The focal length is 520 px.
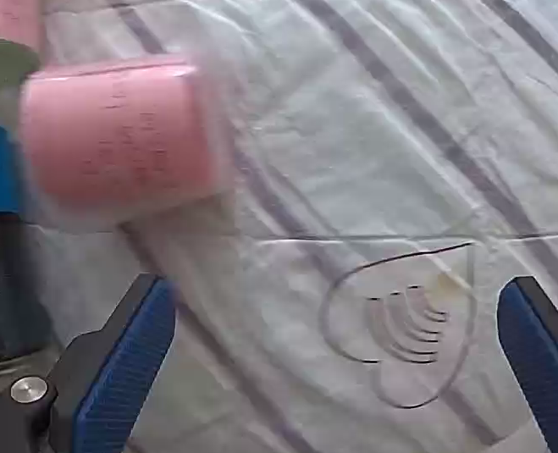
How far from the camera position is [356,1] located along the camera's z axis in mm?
209

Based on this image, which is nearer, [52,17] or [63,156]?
[63,156]

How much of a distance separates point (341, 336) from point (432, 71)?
11.5cm

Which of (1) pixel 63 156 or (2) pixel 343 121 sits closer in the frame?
(1) pixel 63 156

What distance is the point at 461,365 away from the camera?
0.20 meters

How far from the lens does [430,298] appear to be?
204 millimetres

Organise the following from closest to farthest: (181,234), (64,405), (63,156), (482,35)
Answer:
1. (64,405)
2. (63,156)
3. (482,35)
4. (181,234)

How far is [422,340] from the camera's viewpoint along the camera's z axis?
0.20 metres

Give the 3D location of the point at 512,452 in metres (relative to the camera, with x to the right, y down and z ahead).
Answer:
(0.427, 0.449, 0.863)

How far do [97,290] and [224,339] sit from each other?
65 millimetres

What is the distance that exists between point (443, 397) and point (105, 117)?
17.0 cm

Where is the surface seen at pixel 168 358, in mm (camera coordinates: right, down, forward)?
(-50, 60, 227)

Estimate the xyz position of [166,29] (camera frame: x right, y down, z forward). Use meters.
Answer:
(-0.054, -0.090, 0.228)

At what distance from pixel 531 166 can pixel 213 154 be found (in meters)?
0.13

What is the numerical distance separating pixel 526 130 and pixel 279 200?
0.348 feet

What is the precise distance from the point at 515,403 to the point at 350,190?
11.8 centimetres

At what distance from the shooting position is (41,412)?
81mm

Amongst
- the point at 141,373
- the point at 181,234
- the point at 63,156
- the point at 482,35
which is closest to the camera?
the point at 141,373

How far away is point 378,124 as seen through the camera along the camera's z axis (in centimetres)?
20.7

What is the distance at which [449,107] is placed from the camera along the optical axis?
0.659 feet

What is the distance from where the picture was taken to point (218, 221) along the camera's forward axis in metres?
0.22

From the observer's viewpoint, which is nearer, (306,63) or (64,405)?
(64,405)

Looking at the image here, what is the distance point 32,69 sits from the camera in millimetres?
235
